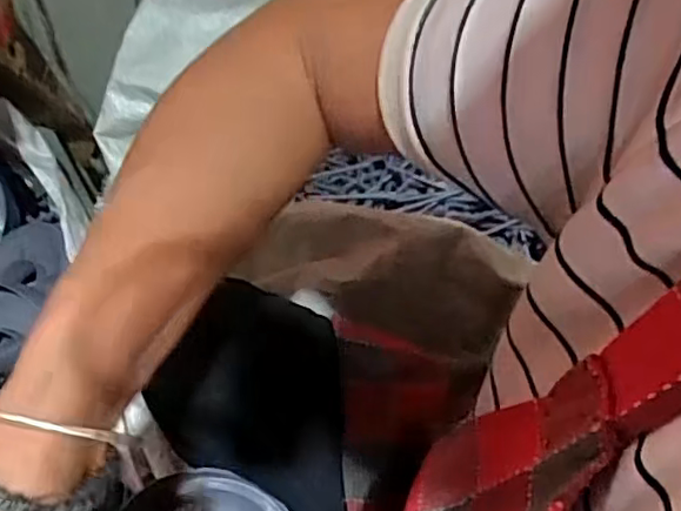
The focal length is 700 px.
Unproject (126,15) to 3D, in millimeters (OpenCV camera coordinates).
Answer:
(-267, -296, 872)

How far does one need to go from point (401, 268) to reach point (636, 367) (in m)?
0.39

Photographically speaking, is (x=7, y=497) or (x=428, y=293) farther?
(x=428, y=293)

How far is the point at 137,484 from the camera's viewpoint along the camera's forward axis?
561 mm

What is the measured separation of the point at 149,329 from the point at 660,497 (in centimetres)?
17.9

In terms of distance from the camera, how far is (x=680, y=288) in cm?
20.5

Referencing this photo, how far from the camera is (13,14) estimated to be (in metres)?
0.70

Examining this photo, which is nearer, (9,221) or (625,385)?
(625,385)

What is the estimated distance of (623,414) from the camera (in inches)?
8.48

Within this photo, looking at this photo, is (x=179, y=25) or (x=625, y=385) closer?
(x=625, y=385)

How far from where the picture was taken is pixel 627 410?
215 millimetres

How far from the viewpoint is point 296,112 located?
12.09 inches

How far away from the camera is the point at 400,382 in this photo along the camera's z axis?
462 mm

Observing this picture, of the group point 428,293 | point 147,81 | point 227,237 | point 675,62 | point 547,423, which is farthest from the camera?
point 147,81

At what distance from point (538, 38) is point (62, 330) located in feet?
0.60

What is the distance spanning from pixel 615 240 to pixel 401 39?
104mm

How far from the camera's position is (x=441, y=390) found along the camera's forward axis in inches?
18.21

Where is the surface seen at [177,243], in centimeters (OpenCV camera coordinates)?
(-6.4, -0.5, 27.1)

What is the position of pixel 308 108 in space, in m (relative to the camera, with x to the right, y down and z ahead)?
(-0.015, -0.062, 0.309)

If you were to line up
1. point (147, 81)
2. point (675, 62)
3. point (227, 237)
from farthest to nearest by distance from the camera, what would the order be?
point (147, 81)
point (227, 237)
point (675, 62)

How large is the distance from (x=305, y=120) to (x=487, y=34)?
0.09 m

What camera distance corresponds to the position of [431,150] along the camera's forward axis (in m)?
0.28

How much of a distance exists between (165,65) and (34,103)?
0.654ft
